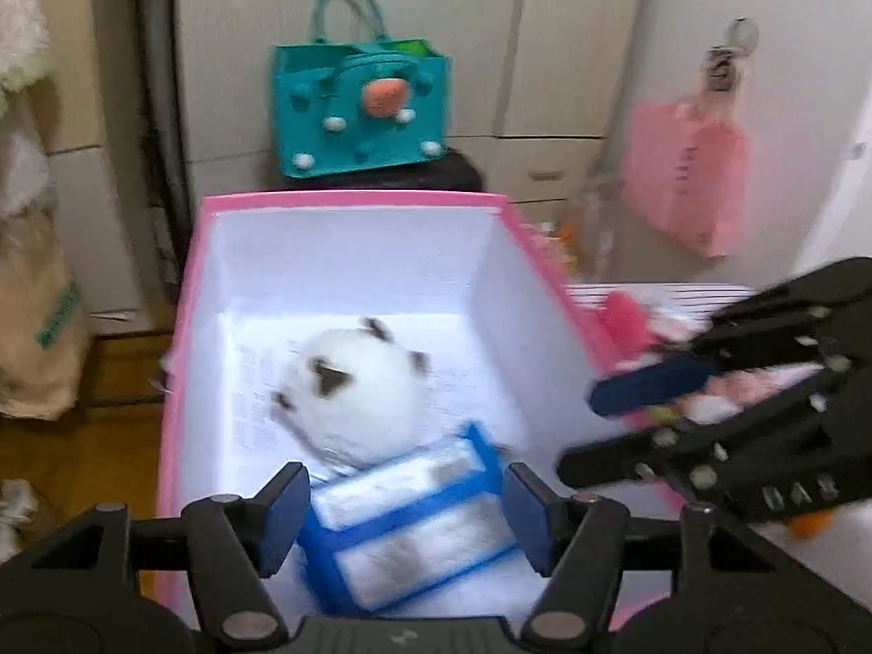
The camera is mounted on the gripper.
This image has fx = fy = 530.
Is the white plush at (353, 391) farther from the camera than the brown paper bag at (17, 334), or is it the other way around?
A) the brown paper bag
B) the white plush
A
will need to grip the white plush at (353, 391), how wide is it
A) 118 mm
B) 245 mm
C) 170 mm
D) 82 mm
D
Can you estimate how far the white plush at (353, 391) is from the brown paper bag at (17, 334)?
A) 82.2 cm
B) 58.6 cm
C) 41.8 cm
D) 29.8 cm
A
